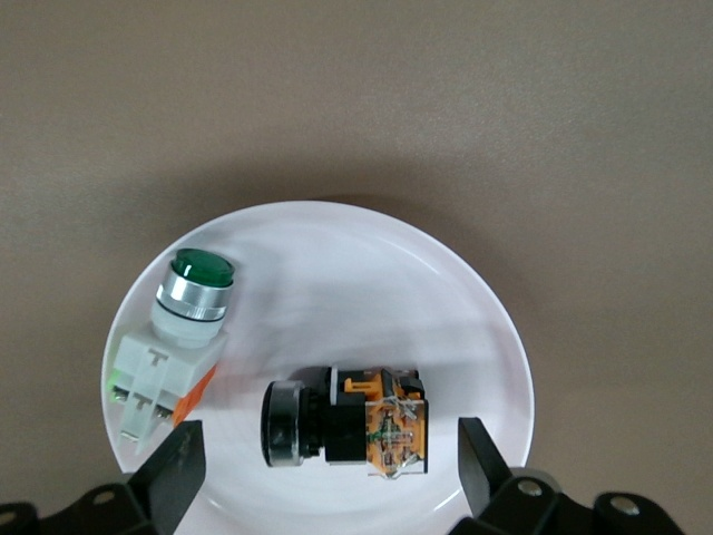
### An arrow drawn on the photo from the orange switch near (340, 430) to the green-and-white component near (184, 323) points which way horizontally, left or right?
left

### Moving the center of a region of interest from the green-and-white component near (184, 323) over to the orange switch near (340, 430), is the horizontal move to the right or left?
right

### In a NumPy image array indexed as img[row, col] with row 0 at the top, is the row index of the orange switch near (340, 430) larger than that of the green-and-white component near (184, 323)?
yes

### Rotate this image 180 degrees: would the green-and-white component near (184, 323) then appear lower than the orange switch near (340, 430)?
yes

